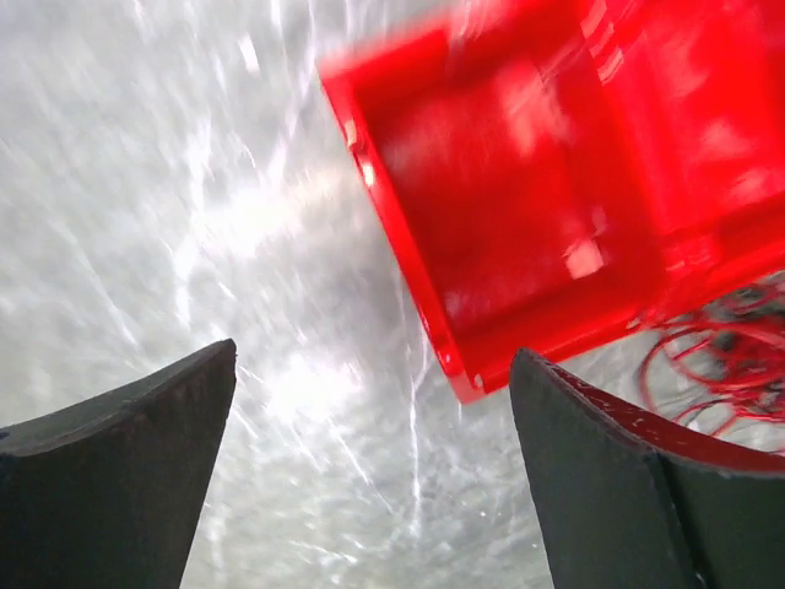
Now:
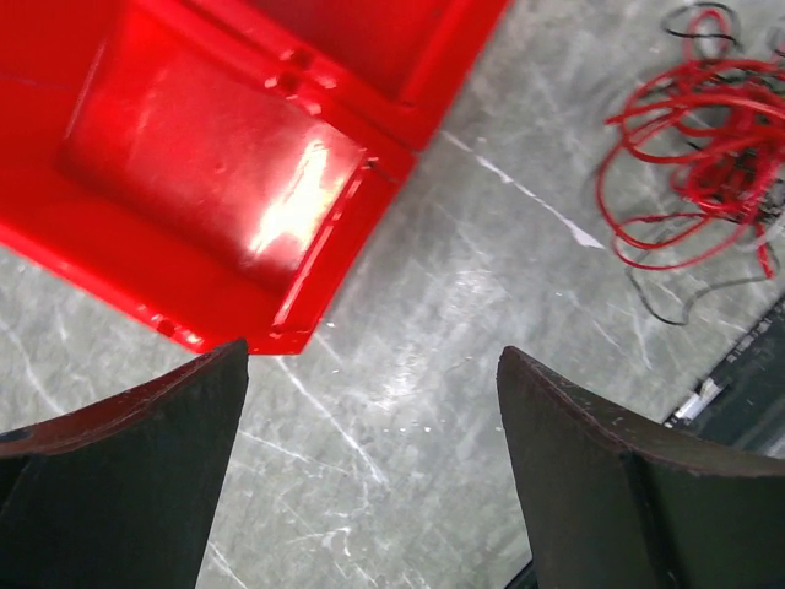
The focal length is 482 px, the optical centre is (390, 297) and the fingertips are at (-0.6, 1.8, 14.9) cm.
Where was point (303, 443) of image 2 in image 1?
[376, 467]
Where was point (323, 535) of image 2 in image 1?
[327, 553]
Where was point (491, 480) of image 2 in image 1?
[498, 583]
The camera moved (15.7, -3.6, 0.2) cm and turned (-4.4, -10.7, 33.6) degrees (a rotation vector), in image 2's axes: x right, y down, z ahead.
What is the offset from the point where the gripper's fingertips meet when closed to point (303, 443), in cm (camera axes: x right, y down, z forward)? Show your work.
Match in image 1: (376, 467)
Lens distortion: small
With the camera's turn undone = (376, 467) rotated by (4.4, 10.7, -33.6) degrees = (548, 386)
Shift in x = 548 - 303 = 245 px
Pixels from centre = 548 - 390 = 158 px
Depth = (focal length * move right - pixels from centre * move ahead) / shift = (482 * 15.7 - 158 * 0.2) / 245 = (7567.4 - 31.6) / 245 = 7535.8 / 245 = 30.8 cm
Right of the camera = (x - centre x) * depth / focal length = (303 - 390) * 30.8 / 482 = -5.6 cm
Down from the camera = (y - centre y) * depth / focal length = (443 - 297) * 30.8 / 482 = 9.3 cm
From the fingertips = (right, down, depth) - fingertips = (-5.6, 9.3, 30.8) - (-0.6, 1.8, 14.9) = (-5.0, 7.5, 15.9) cm
Would closing now pinch that exact spot? no
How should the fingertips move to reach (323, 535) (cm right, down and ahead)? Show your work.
Match in image 1: (327, 553)
Lens distortion: small
With the camera's turn undone = (327, 553) rotated by (4.4, 10.7, -33.6) degrees = (552, 481)
Shift in x = 552 - 323 = 229 px
Pixels from centre = 552 - 390 = 162 px
Depth = (focal length * move right - pixels from centre * move ahead) / shift = (482 * 15.7 - 162 * 0.2) / 229 = (7567.4 - 32.4) / 229 = 7535 / 229 = 32.9 cm
Right of the camera: about -4.7 cm
Down from the camera: about 16.4 cm
From the fingertips = (right, down, depth) - fingertips = (-4.7, 16.4, 32.9) - (-0.6, 1.8, 14.9) = (-4.1, 14.6, 18.0) cm
Would closing now pinch that exact spot? no
